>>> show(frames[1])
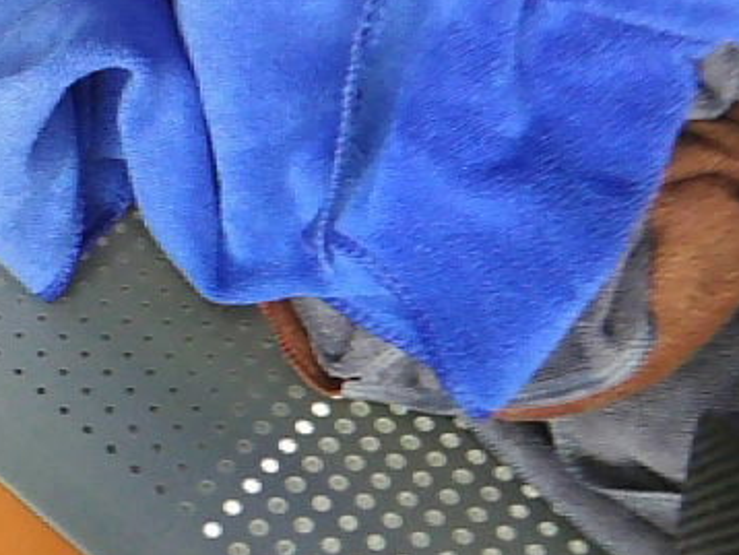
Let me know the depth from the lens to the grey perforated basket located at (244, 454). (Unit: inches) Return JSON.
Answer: {"answer_in": 13.1}
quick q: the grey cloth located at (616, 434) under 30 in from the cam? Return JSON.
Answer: {"answer": true}
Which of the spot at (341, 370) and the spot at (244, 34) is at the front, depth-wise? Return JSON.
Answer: {"answer": "spot at (244, 34)"}
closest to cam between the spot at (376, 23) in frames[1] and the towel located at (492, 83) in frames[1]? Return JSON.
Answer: {"answer": "spot at (376, 23) in frames[1]"}
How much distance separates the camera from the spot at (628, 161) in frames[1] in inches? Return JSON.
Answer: {"answer_in": 10.8}
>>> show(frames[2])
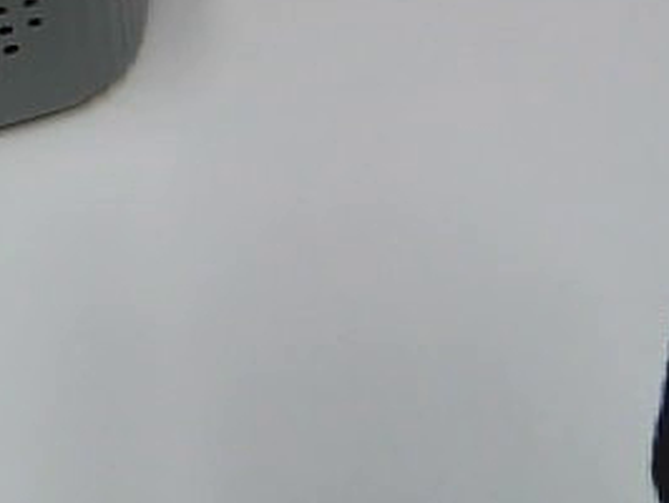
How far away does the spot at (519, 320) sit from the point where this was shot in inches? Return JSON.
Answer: {"answer_in": 16.2}
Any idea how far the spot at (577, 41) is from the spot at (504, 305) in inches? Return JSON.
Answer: {"answer_in": 4.7}
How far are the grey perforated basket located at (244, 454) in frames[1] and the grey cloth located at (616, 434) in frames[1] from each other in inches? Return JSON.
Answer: {"answer_in": 4.5}
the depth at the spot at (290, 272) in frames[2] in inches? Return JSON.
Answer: {"answer_in": 16.5}
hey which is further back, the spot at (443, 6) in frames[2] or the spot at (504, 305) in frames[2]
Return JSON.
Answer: {"answer": "spot at (443, 6) in frames[2]"}
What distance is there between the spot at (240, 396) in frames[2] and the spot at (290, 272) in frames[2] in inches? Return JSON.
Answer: {"answer_in": 1.8}
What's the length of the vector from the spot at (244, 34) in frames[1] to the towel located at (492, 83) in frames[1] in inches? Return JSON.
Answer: {"answer_in": 2.7}
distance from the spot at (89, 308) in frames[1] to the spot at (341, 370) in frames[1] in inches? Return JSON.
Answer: {"answer_in": 3.6}
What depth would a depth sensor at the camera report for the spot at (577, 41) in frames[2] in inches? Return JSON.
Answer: {"answer_in": 18.7}
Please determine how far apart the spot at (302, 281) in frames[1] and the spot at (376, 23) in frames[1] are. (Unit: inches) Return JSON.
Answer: {"answer_in": 4.3}
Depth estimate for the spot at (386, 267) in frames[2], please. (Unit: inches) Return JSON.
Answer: {"answer_in": 16.5}
